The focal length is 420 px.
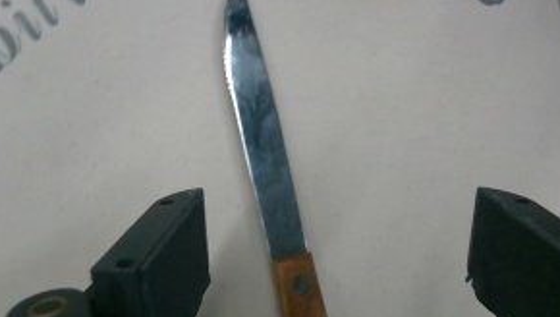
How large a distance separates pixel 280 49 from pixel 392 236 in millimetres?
85

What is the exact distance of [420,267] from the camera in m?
0.151

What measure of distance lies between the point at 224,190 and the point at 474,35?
0.142 meters

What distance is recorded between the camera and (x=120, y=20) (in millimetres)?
159

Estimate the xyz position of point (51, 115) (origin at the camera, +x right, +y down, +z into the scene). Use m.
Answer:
(-0.074, -0.014, 0.141)

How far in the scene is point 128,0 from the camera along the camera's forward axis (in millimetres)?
163

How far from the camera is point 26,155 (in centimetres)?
13.5

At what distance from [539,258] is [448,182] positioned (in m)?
0.096

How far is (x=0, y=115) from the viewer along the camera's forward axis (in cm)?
13.8

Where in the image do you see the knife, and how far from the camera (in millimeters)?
[271, 147], 152 millimeters

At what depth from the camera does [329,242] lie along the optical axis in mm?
147

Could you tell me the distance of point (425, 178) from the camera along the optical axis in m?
0.165

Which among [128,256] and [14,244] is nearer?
[128,256]

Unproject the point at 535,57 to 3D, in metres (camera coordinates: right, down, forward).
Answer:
(0.128, -0.051, 0.204)

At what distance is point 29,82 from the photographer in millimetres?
144

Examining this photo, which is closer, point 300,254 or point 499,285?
point 499,285

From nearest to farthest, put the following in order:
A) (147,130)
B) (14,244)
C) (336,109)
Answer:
1. (14,244)
2. (147,130)
3. (336,109)

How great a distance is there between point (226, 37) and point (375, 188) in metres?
0.081
